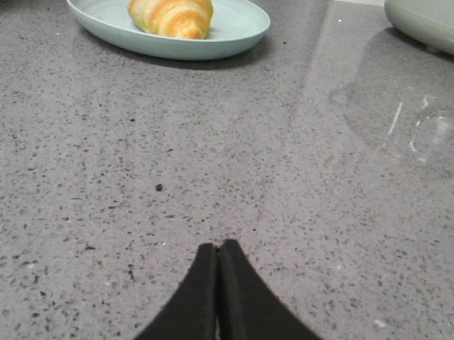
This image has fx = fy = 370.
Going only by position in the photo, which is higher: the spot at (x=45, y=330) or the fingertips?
The fingertips

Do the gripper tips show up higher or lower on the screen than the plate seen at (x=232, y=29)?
Lower

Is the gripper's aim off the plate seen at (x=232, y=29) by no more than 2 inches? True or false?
False

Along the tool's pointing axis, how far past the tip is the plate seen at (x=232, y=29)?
About 34.8 centimeters

